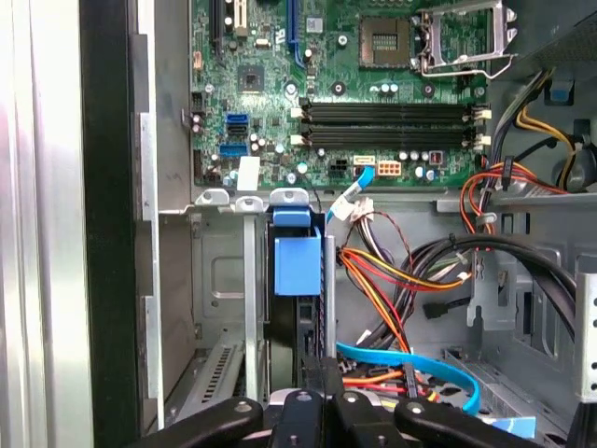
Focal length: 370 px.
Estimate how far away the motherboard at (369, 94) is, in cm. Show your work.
Real size ≈ 24.1 cm
Opposite edges: (191, 94), (484, 94)
Size in the image = 484 − 191 = 293 px
Distance from the camera = focal length × real size ÷ size in the image = 370 × 24.1 ÷ 293 = 30.4 cm
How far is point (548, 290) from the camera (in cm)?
21.8
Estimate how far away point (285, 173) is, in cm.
30.5
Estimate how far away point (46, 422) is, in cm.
32.5
